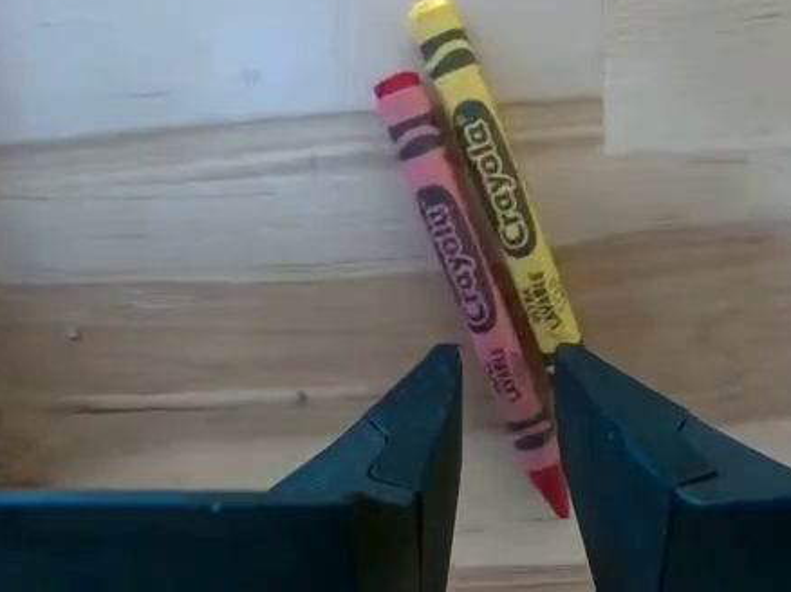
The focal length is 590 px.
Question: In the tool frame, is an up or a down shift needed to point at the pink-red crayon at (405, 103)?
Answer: up

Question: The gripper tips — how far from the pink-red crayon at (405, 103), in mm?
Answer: 53 millimeters

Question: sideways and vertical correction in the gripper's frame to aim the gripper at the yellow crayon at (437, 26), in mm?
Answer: 14 millimeters to the left, 61 millimeters up

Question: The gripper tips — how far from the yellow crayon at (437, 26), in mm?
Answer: 64 millimeters

